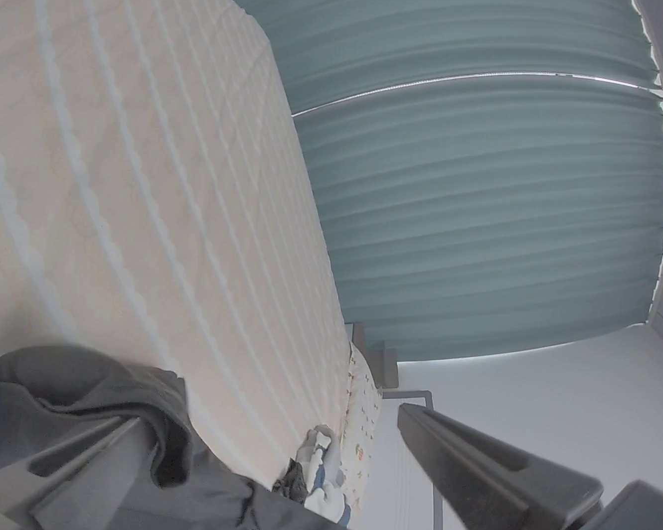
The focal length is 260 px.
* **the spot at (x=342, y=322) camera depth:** 1268 mm
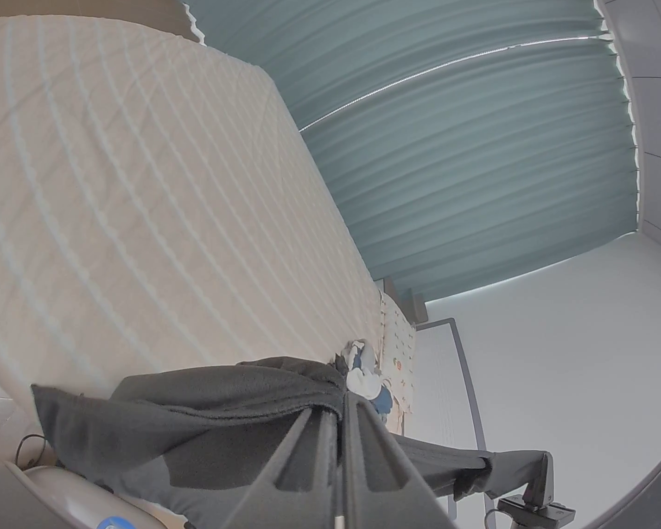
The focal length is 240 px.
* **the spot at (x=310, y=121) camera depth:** 1498 mm
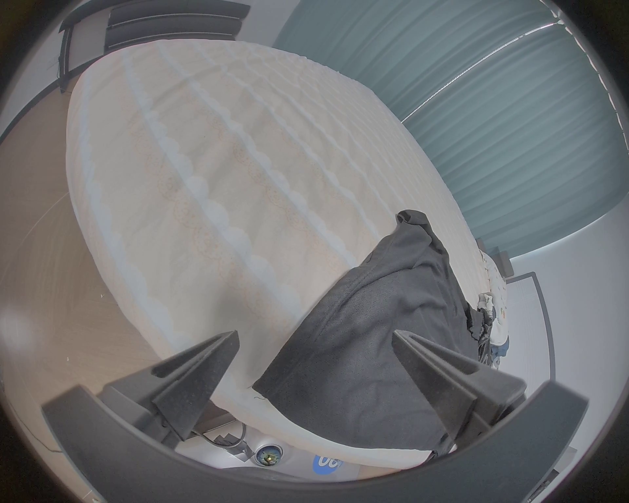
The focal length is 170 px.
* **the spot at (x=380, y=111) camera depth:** 623 mm
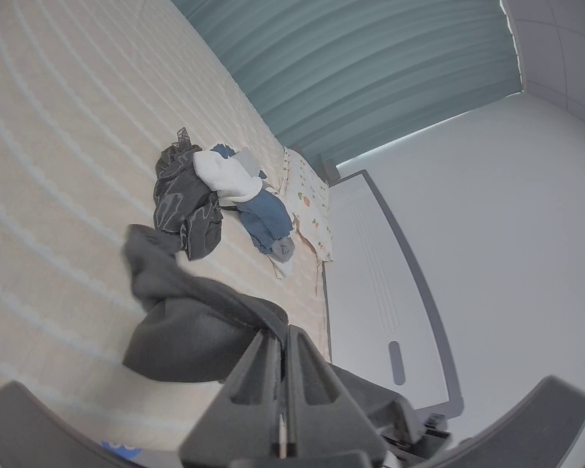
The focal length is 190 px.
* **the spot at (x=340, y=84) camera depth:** 1201 mm
